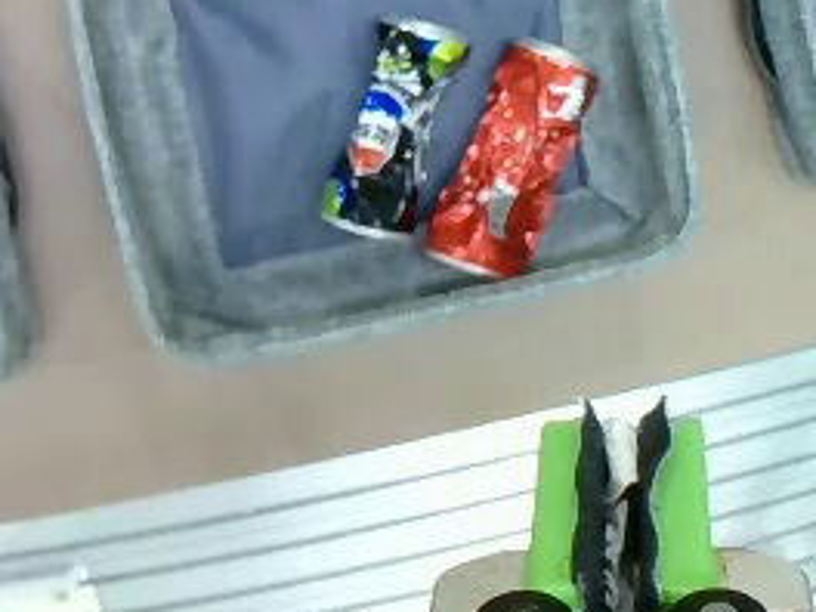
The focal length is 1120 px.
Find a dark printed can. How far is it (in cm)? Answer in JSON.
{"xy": [375, 183], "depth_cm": 55.9}
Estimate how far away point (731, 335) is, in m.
0.67
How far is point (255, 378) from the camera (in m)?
0.61
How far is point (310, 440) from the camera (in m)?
0.62
